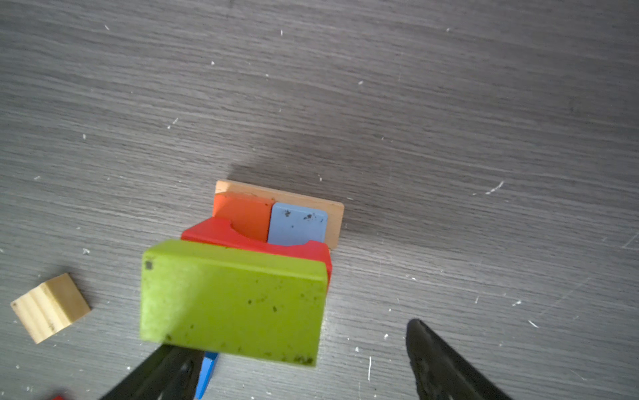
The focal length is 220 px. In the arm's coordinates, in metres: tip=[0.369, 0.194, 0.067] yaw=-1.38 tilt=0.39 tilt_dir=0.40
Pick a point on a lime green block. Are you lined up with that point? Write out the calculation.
Lime green block: at (227, 300)
Going straight down, the gripper lands at: (305, 328)
Gap right in the picture: about -0.023 m
Gap up in the picture: about 0.023 m
Picture right, in the arm's axes = (cos(yaw), sin(yaw)) = (cos(-1.38), sin(-1.38)) = (0.190, -0.982)
Picture up, in the arm's axes = (-sin(yaw), cos(yaw)) = (0.982, 0.190)
Move = gap right * picture right + gap up * picture up = -0.023 * (0.190, -0.982) + 0.023 * (0.982, 0.190) = (0.018, 0.027) m
Goal = tip + move = (0.369, 0.194) + (0.018, 0.027) = (0.387, 0.221) m
Length of the move = sqrt(0.018^2 + 0.027^2) = 0.032 m
Lined up (within 0.02 m)? 0.032 >= 0.02, so no
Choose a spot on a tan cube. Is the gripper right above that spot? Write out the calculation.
Tan cube: at (52, 306)
Going straight down, the gripper lands at: (305, 328)
Gap right in the picture: about -0.168 m
Gap up in the picture: about -0.017 m (measured parallel to the ground, though from here the point appears above the landing spot)
Picture right, in the arm's axes = (cos(yaw), sin(yaw)) = (cos(-1.38), sin(-1.38)) = (0.190, -0.982)
Picture up, in the arm's axes = (-sin(yaw), cos(yaw)) = (0.982, 0.190)
Move = gap right * picture right + gap up * picture up = -0.168 * (0.190, -0.982) + (-0.017) * (0.982, 0.190) = (-0.049, 0.162) m
Goal = tip + move = (0.369, 0.194) + (-0.049, 0.162) = (0.320, 0.356) m
Length of the move = sqrt((-0.049)^2 + 0.162^2) = 0.169 m
Lined up (within 0.02 m)? 0.169 >= 0.02, so no
